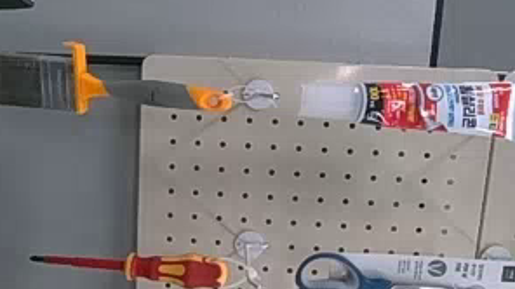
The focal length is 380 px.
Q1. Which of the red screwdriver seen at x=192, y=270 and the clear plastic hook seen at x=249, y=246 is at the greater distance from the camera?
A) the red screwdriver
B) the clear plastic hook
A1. B

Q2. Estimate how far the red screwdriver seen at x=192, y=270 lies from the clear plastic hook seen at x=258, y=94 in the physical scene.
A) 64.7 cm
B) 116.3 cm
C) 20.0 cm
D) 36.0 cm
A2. C

